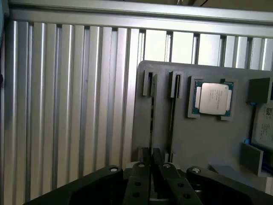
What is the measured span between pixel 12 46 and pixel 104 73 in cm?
13.7

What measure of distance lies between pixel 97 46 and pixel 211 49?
0.164 m

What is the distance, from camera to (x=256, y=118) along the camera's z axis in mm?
228

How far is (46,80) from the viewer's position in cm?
24.3

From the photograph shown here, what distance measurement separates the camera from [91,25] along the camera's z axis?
0.239 metres

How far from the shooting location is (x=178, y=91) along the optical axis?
0.707ft

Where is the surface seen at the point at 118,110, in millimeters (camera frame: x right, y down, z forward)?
(-25, 9, 246)

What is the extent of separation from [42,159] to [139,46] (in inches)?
8.77

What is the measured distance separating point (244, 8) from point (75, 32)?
248 mm

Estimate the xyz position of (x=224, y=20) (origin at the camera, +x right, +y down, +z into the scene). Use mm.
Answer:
(128, -121, 240)

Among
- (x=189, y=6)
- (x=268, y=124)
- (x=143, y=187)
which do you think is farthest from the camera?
(x=189, y=6)

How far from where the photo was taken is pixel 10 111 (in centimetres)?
24.5

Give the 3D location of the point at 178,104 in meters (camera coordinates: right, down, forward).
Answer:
(0.060, 0.001, 0.236)

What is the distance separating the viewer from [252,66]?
242 millimetres

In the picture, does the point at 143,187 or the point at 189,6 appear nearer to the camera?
the point at 143,187

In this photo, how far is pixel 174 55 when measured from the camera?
9.48 inches

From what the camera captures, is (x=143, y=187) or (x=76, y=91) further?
(x=76, y=91)

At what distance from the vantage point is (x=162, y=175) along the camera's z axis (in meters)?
0.096

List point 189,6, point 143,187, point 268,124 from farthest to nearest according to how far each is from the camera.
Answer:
point 189,6 > point 268,124 > point 143,187

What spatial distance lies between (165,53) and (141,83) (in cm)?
5.7

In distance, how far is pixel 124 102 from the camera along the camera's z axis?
247 millimetres

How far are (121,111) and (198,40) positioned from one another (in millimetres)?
152
